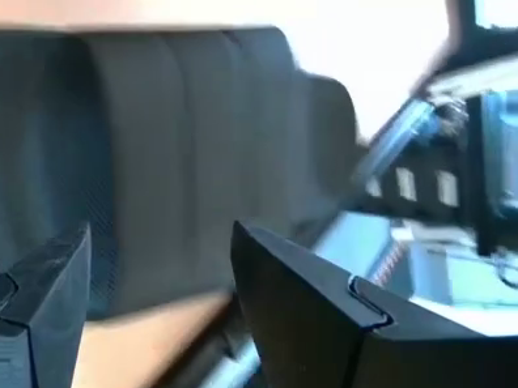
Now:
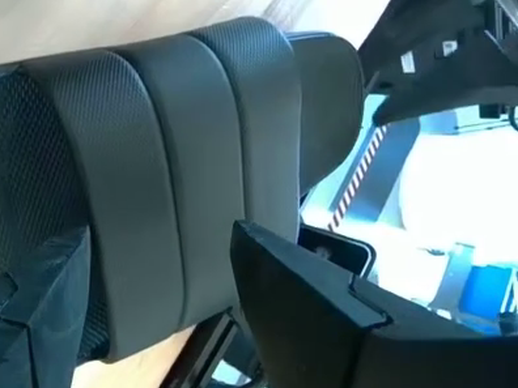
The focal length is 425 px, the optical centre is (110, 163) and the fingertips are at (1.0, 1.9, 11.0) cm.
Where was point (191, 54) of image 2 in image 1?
[218, 48]
